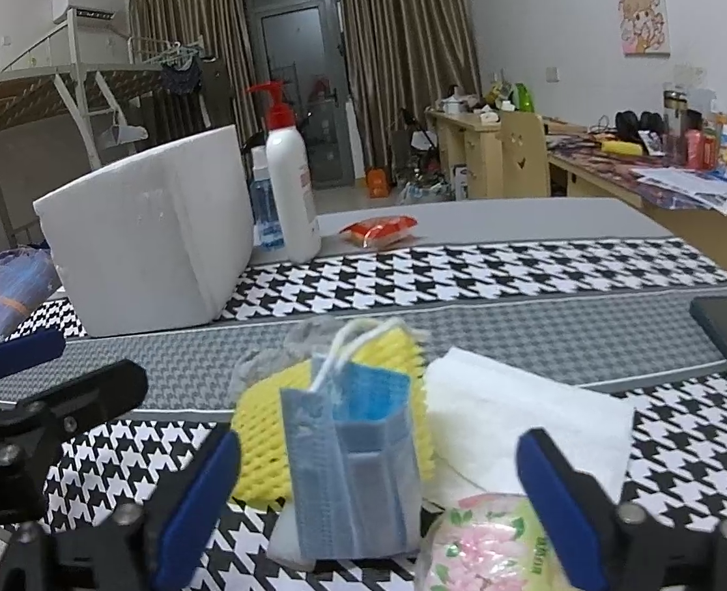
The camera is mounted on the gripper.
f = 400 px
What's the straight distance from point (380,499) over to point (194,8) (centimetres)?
approximately 443.9 centimetres
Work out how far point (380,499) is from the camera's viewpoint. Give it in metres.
approximately 0.116 metres
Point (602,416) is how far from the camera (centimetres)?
approximately 17.3 centimetres
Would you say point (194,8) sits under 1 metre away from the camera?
no
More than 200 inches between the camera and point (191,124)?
no
